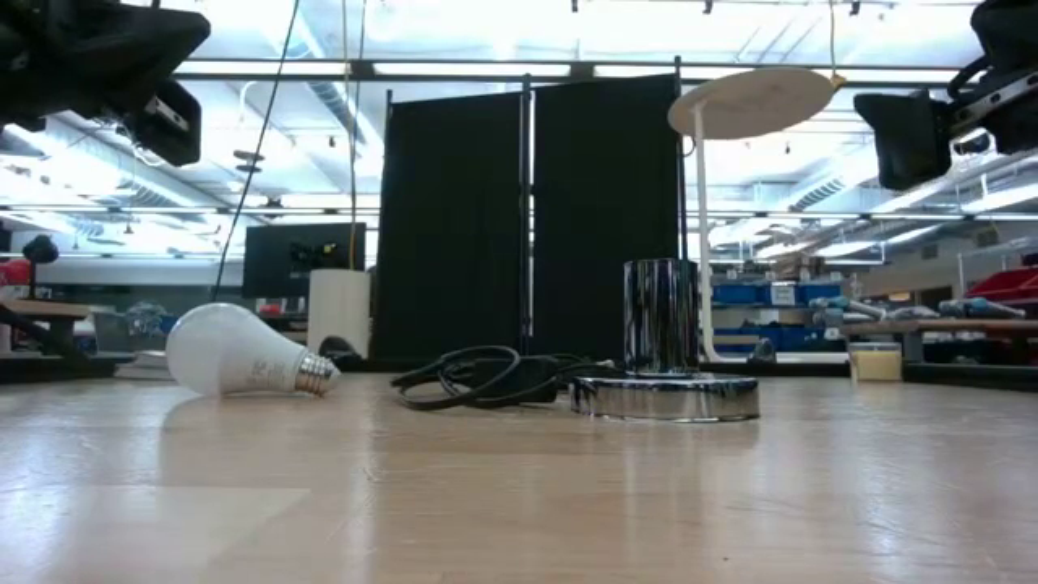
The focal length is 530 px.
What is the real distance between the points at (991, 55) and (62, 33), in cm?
59.0
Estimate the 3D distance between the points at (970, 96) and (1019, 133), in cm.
4.1
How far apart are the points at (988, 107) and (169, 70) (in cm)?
53.3
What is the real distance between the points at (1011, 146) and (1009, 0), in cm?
9.6
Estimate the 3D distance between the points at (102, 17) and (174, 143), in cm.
9.1
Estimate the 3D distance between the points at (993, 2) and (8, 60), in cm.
62.8
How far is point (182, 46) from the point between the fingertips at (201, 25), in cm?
1.8
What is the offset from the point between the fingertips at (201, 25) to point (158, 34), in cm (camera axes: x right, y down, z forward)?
-2.0, 1.2, -1.2
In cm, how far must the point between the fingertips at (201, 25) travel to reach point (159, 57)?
3.5
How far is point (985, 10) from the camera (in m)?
0.357
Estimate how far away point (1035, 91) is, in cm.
32.4
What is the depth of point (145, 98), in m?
0.354
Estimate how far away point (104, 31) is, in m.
0.328
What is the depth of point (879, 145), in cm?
41.2
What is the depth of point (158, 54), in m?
0.342
